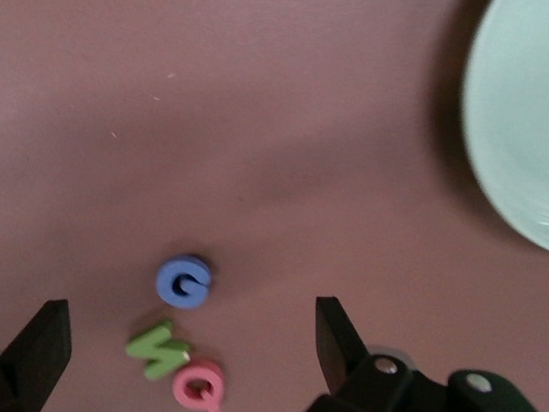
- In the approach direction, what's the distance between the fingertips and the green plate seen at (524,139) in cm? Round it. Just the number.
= 8
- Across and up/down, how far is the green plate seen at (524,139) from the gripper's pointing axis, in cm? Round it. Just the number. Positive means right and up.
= (18, 6)
